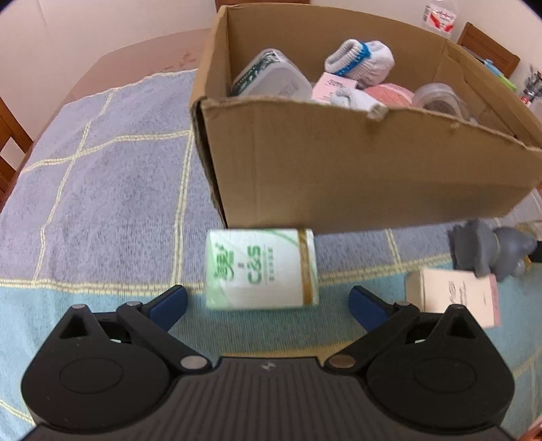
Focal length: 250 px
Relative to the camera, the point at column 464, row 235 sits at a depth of 14.1 cm.
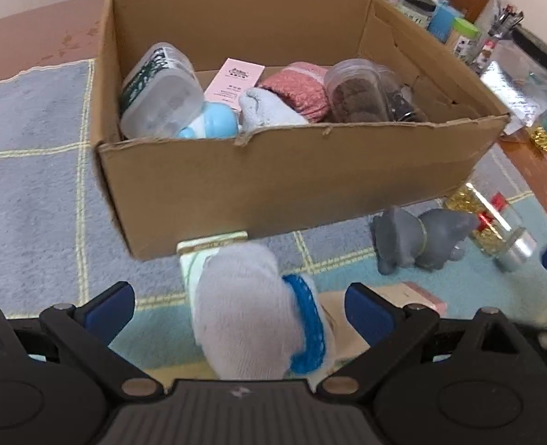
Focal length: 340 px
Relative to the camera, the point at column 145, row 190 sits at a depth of 15.0 cm.
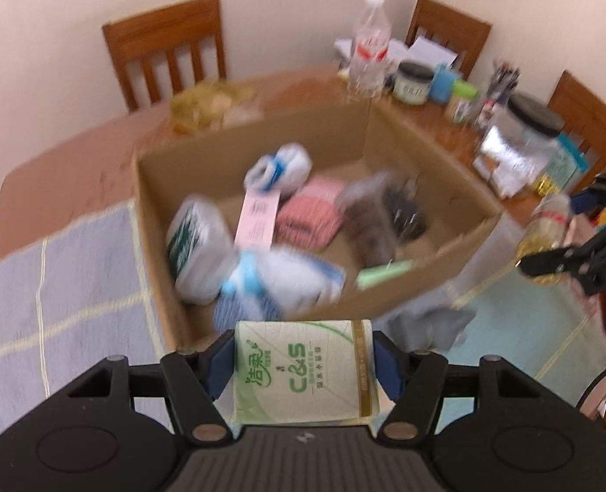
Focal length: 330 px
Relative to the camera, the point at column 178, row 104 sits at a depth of 44.6 cm.
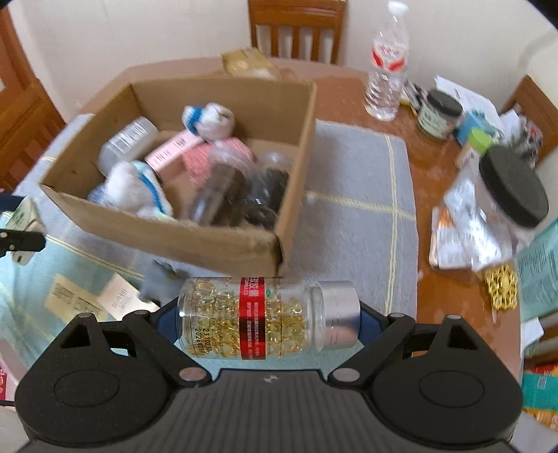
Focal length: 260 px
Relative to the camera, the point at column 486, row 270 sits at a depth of 21.6 cm.
